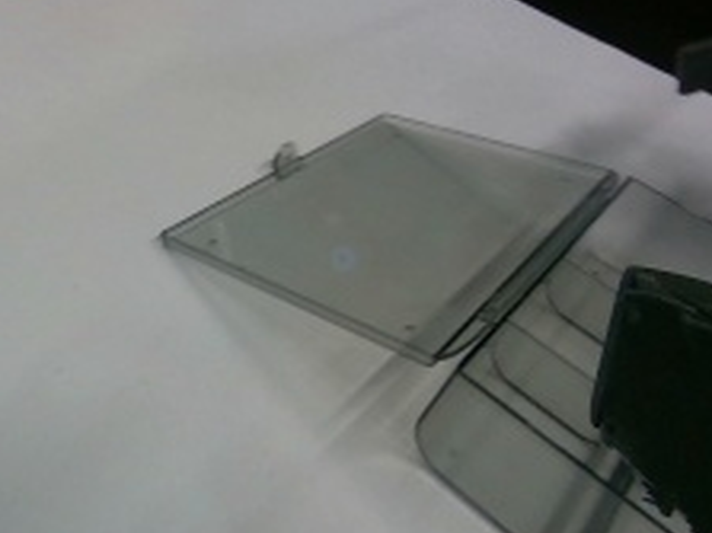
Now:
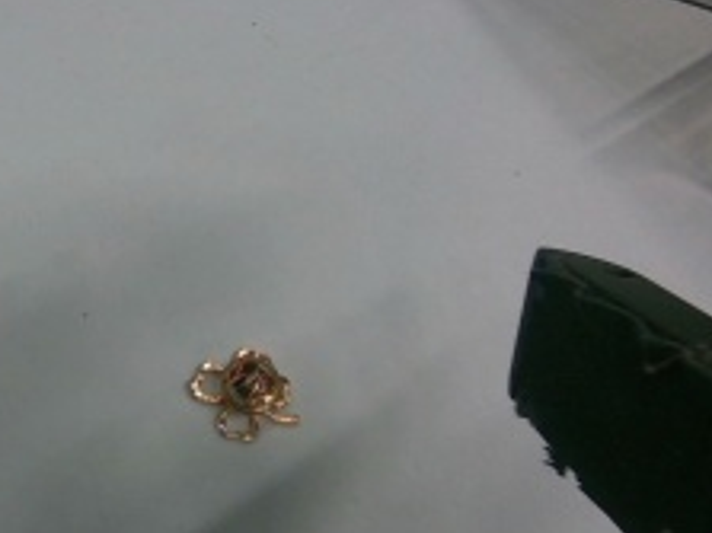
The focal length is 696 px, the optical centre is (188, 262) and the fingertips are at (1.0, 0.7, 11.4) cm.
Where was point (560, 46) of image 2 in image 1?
[298, 355]
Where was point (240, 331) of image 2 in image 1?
out of view
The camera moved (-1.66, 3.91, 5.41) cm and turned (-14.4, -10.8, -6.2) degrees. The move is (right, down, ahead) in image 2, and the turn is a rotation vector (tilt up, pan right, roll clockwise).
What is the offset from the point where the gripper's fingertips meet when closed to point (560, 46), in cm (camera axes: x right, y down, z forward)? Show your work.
In image 1: (298, 355)
Lens distortion: small
Without the rotation = (298, 355) rotated by (14.4, 10.8, 6.2) degrees = (436, 198)
Parallax in y = 198 − 46 = 152 px
Pixels from centre = 198 − 262 = -64 px
Depth = (focal length × move down − pixels from centre × move ahead) / parallax = (696 × 3.91 − (-64) × 5.41) / 152 = (2721.36 − (-346.24)) / 152 = 3067.6 / 152 = 20.2 cm
Right of the camera ≈ 10.9 cm
Down from the camera ≈ -6.4 cm
Offset = (right, down, depth) − fingertips = (10.9, -6.4, 20.2) − (1.0, 0.7, 11.4) = (9.9, -7.1, 8.8) cm
Between the fingers? no
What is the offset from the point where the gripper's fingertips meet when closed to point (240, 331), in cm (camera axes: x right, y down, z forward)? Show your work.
In image 1: out of view, so can't triangulate
Depth by eye ≈ 14.7 cm
Right of the camera = (x − centre x) × depth / focal length = (240 − 188) × 14.7 / 696 = 1.1 cm
Down from the camera = (y − centre y) × depth / focal length = (331 − 262) × 14.7 / 696 = 1.5 cm
Offset = (right, down, depth) − fingertips = (1.1, 1.5, 14.7) − (1.0, 0.7, 11.4) = (0.1, 0.8, 3.3) cm
Between the fingers? no
